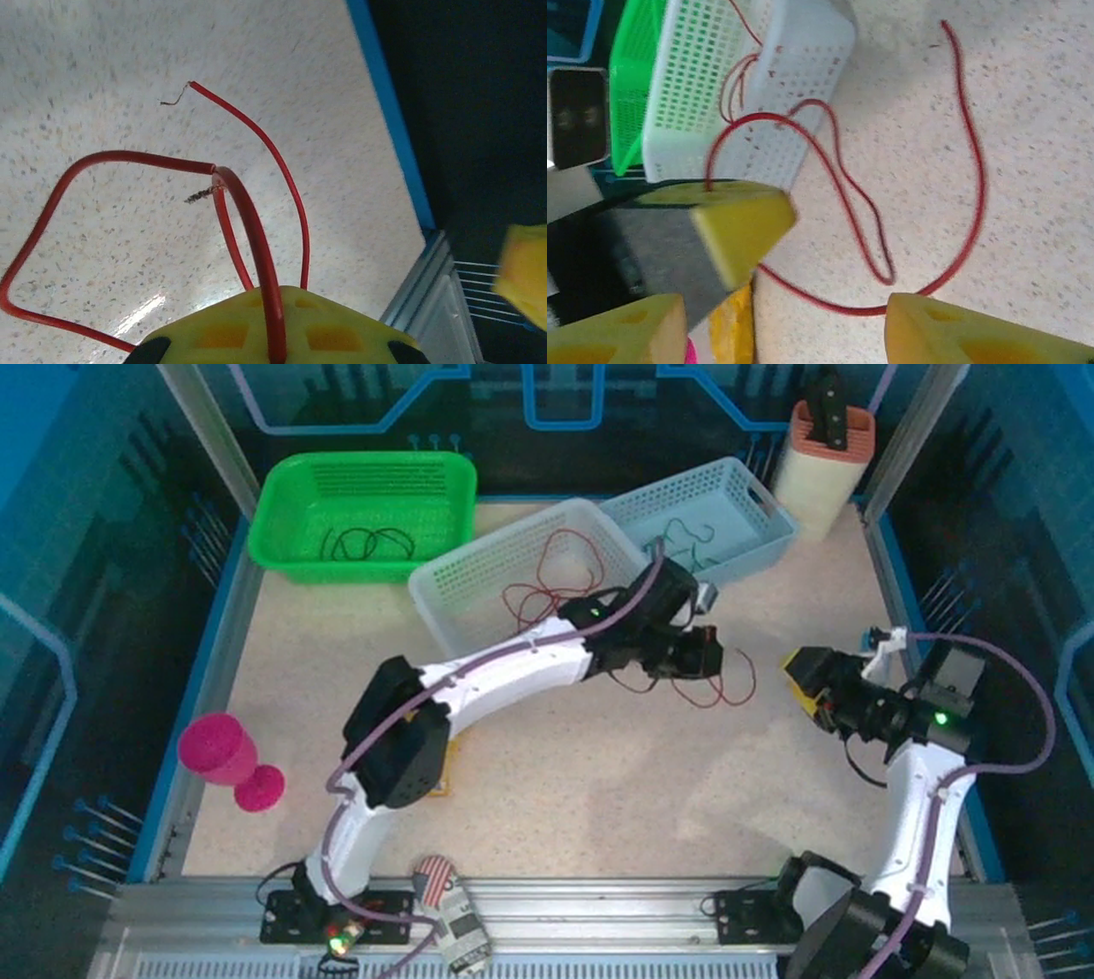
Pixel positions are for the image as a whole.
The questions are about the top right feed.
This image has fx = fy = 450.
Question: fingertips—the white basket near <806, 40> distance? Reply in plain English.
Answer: The separation between the fingertips and the white basket near <806, 40> measures 27.8 centimeters.

